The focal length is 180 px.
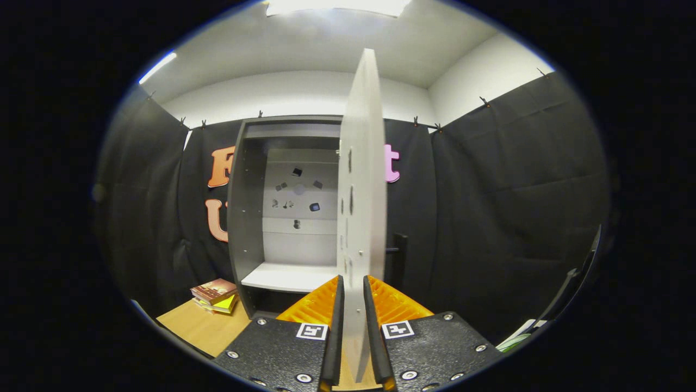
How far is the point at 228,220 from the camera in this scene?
44.3 centimetres

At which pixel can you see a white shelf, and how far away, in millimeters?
[288,277], 565 millimeters

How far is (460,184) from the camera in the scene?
3.694 ft

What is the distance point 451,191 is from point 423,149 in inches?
17.38

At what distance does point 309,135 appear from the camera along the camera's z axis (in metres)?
0.51

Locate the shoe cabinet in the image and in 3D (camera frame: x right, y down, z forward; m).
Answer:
(247, 218), at (-0.387, 0.065, 0.574)

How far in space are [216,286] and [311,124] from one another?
3.310ft

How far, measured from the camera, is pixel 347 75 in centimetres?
129.2

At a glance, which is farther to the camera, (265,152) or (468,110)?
(468,110)

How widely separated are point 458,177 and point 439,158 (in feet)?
0.80

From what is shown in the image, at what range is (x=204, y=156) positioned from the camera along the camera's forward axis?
0.89 meters

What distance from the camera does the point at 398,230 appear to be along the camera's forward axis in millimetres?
1207

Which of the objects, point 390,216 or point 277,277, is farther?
point 390,216

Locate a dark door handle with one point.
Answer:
(398, 251)

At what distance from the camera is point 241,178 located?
0.51m

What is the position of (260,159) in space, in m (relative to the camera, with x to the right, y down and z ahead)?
(-0.395, -0.214, 0.667)

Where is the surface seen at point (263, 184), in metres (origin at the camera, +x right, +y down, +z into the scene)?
(-0.411, -0.100, 0.750)

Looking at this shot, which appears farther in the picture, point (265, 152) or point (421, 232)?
point (421, 232)

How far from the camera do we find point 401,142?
126.4 cm

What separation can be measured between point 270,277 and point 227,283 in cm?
49.4
